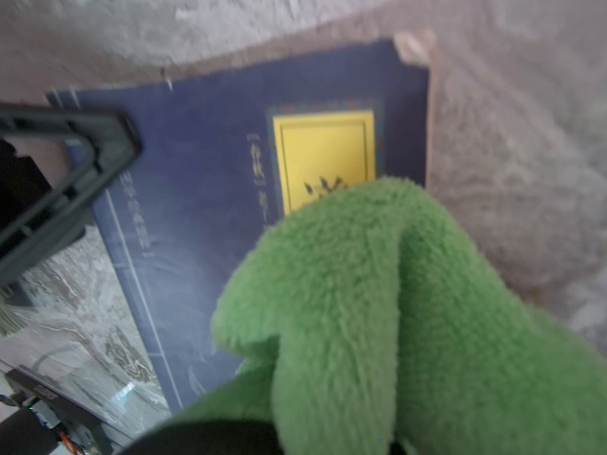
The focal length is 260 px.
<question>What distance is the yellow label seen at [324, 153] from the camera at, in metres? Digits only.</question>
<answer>0.081</answer>
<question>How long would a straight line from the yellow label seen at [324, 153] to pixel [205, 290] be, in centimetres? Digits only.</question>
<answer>8.6</answer>
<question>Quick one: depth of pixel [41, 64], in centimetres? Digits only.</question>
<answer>13.3</answer>
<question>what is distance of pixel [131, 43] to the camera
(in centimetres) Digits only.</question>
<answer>10.5</answer>
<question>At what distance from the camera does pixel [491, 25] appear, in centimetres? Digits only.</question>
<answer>5.8</answer>
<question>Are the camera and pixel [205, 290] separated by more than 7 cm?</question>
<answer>yes</answer>
